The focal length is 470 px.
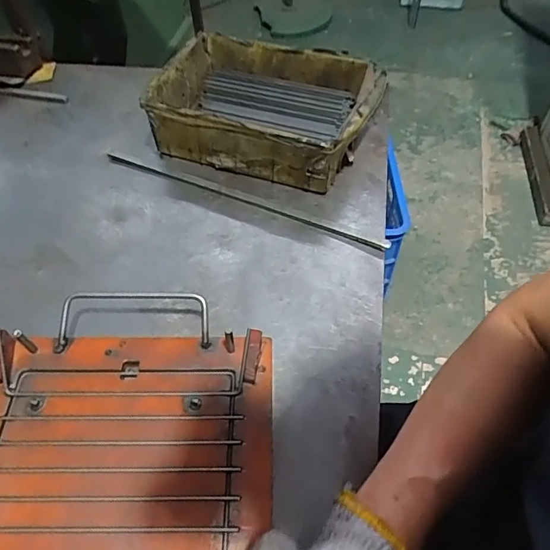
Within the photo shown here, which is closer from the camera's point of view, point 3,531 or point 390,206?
point 3,531

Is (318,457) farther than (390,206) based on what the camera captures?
No

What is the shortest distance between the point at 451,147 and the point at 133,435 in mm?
1573

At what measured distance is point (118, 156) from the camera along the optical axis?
592mm

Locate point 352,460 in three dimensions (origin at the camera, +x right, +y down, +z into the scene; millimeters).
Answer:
(62, 149, 375)

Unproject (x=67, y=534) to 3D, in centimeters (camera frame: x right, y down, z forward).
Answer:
(-14.7, 18.4, 33.1)

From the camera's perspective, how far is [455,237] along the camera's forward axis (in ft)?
4.606

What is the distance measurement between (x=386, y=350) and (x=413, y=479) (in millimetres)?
899

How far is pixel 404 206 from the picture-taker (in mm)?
1398

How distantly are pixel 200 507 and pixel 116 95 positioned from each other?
1.883 feet

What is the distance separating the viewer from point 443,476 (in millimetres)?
288

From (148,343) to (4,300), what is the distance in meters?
0.164

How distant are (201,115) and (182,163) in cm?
7.9

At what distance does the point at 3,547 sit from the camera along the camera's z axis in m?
0.326

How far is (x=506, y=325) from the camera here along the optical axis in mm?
329

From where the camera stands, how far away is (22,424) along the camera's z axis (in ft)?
1.235

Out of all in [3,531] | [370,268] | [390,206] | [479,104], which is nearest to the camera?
[3,531]

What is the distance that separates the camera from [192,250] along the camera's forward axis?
50.1cm

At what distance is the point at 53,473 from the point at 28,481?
0.72 inches

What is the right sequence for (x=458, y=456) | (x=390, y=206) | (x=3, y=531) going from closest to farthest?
(x=458, y=456)
(x=3, y=531)
(x=390, y=206)

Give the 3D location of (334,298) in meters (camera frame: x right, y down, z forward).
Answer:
(0.058, 0.023, 0.462)

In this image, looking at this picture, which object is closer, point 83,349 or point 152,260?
point 83,349

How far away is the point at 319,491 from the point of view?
36.4 cm
